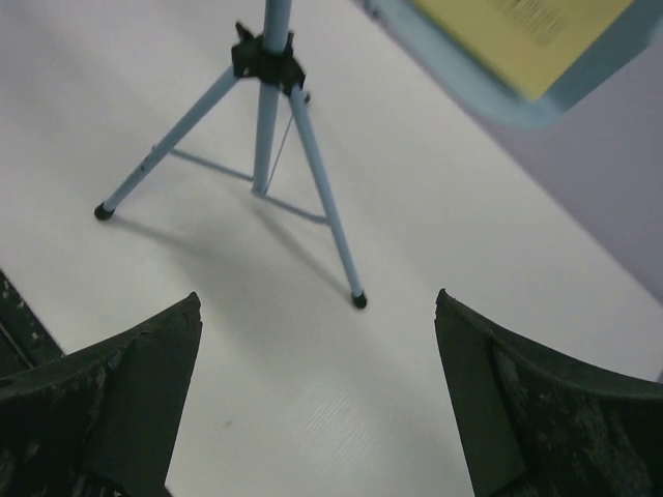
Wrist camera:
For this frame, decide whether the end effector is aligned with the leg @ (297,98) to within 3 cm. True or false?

false

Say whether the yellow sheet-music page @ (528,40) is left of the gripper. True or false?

false

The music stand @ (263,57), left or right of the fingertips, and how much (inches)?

About 1.9 in left.

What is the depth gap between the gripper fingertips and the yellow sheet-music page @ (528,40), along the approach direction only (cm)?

Roughly 4.2 cm ahead of the tips.

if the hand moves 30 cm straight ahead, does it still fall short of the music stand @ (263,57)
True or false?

false

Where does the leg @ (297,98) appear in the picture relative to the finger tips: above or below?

In the picture, the leg @ (297,98) is above the finger tips.

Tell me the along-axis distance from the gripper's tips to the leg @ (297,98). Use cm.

About 24.3 cm along the axis.

